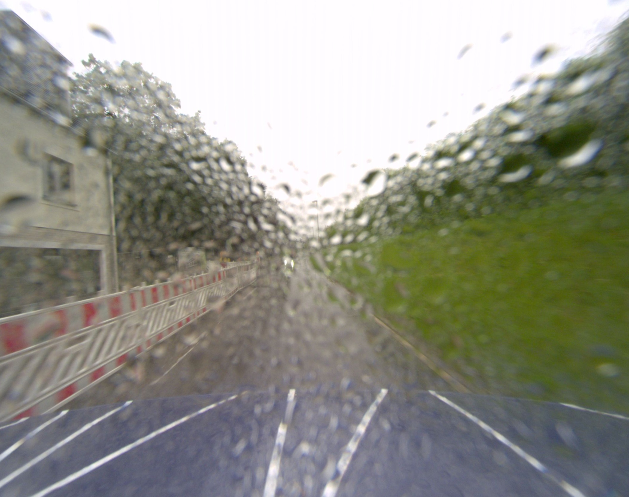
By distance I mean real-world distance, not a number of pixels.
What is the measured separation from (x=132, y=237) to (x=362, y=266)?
16.3 m

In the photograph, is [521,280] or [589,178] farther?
[589,178]

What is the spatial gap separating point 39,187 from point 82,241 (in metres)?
1.97

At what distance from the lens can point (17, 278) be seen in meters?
8.54

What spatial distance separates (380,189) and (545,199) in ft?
35.8

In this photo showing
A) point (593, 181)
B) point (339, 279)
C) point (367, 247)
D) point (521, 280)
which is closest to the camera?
point (521, 280)

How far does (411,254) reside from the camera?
909 cm

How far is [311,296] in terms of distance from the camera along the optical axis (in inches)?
388

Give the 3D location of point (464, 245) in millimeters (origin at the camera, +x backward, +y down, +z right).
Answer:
(-6859, -75, 3551)

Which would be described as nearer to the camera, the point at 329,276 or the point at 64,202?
the point at 64,202

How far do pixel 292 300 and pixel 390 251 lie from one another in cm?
456

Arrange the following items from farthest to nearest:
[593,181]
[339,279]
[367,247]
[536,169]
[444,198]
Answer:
[367,247] → [339,279] → [444,198] → [536,169] → [593,181]

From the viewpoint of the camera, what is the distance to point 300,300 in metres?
9.13

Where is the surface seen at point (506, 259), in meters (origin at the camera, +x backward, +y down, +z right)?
(-5.11, 0.21, 3.35)

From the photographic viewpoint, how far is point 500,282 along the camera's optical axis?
15.1 feet

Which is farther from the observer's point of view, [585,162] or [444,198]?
[444,198]

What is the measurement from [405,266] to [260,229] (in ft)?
92.0

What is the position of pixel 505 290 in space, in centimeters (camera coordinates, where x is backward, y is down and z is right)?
(-455, 66, 298)

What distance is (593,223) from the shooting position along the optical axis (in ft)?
14.9

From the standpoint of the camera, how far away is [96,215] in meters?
8.85

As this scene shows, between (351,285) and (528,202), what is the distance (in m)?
5.83

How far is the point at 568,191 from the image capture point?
20.7 feet

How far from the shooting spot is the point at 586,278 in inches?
147
